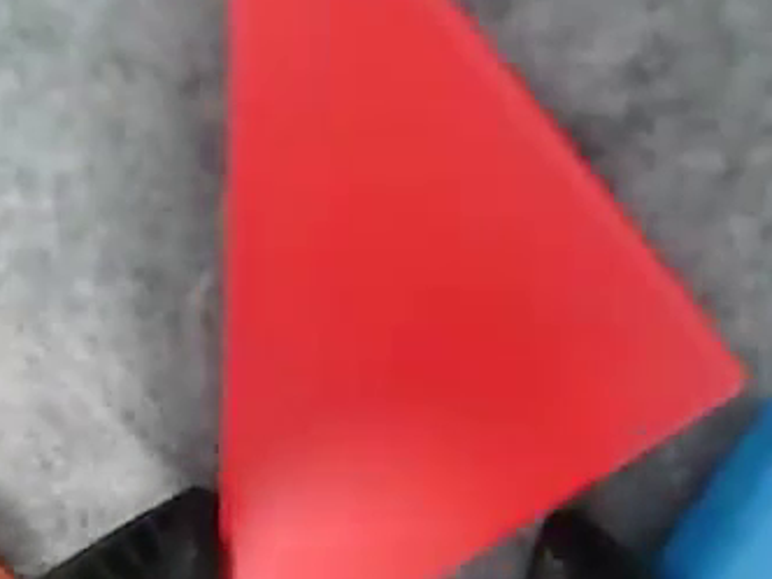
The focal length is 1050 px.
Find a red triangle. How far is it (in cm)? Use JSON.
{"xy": [463, 338], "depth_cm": 9.7}
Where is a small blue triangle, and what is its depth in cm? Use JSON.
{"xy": [752, 559], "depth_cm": 10.9}
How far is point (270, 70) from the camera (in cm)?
8.5
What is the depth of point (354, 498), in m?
0.108
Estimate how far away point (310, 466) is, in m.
0.106
